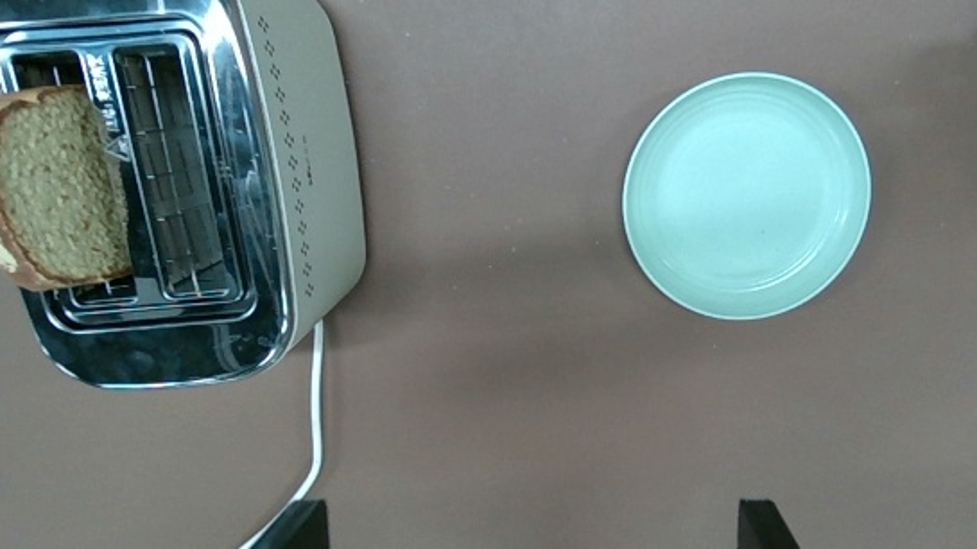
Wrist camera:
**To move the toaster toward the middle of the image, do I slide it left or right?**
right

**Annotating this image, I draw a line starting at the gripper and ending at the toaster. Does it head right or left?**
left

